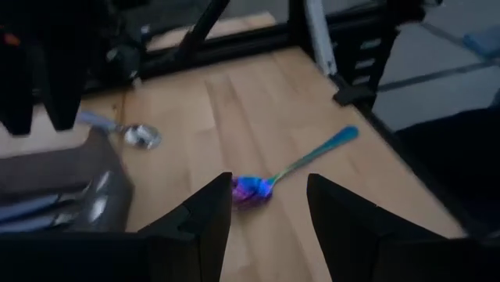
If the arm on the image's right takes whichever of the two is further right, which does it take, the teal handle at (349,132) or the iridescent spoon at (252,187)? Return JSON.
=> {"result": "the teal handle"}
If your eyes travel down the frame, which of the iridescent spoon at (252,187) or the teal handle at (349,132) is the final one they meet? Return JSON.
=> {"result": "the iridescent spoon"}
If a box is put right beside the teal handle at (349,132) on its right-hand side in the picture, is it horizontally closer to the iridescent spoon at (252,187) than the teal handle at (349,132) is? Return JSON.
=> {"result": "no"}
